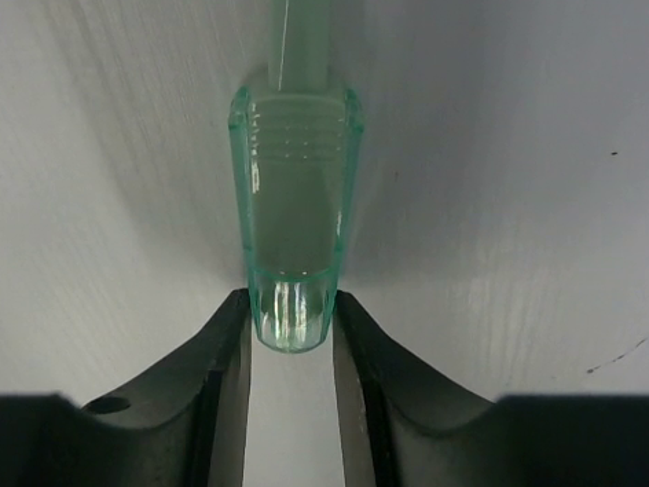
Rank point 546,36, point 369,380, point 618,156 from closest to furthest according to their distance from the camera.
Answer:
point 369,380, point 546,36, point 618,156

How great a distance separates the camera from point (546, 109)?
0.384 feet

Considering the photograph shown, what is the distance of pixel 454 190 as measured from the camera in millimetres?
132

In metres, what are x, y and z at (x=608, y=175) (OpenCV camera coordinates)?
(0.068, -0.016, 0.131)

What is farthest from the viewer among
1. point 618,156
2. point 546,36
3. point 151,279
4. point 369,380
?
point 151,279

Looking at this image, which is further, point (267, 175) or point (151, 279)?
point (151, 279)

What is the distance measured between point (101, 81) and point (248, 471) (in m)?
0.191

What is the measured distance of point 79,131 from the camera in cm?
11.4

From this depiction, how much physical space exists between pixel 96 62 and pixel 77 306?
8.0 centimetres

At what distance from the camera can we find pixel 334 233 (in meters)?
0.130

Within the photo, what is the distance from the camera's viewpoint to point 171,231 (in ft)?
0.448

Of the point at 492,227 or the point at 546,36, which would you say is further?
the point at 492,227

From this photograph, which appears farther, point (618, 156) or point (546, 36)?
point (618, 156)

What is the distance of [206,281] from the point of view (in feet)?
0.493

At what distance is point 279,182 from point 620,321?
0.124 m

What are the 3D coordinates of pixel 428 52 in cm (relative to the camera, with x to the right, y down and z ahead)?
(2.0, -3.8, 10.6)

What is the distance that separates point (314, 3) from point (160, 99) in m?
0.038

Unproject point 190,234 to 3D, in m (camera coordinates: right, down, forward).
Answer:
(-0.035, -0.002, 0.137)

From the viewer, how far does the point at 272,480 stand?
0.821 feet

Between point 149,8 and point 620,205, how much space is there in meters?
0.120

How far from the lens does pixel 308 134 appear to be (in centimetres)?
11.0

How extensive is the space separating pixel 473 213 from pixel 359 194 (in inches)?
1.19

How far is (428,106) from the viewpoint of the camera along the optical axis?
0.377 feet
